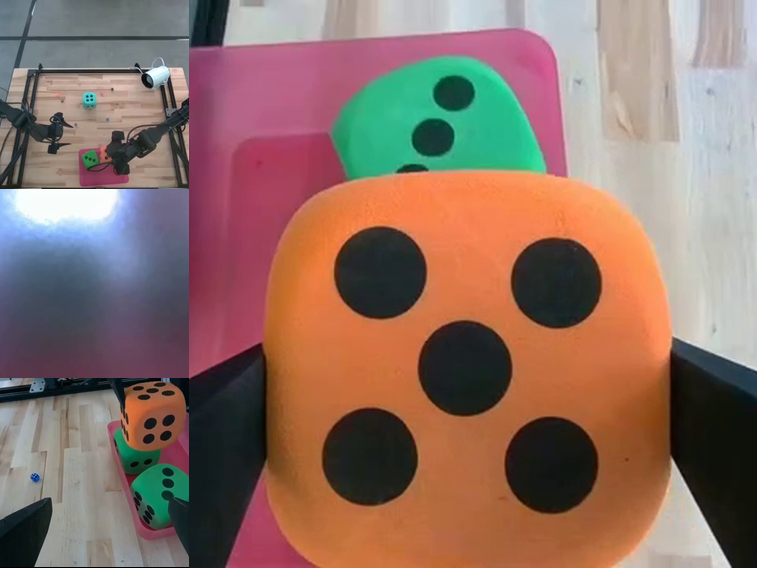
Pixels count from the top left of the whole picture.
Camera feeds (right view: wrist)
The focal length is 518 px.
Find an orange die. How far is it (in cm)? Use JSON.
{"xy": [465, 371], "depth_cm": 9.4}
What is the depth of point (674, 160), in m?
0.287
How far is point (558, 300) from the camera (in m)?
0.096
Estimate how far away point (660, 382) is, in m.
0.095
